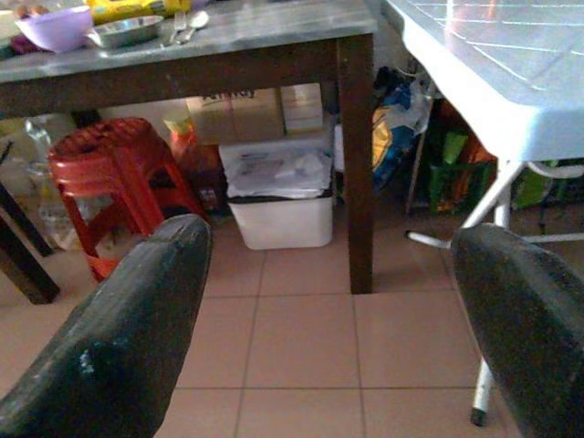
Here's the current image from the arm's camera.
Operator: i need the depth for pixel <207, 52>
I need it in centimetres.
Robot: 62.7 centimetres
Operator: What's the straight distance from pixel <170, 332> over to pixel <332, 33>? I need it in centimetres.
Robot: 62.3 centimetres
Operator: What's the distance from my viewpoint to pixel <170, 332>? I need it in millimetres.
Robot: 72 millimetres
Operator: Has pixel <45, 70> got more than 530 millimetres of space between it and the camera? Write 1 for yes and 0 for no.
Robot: 1
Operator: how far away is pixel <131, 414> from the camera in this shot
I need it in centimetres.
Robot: 6.2 centimetres
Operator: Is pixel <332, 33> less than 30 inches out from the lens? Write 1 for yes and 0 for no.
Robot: 1
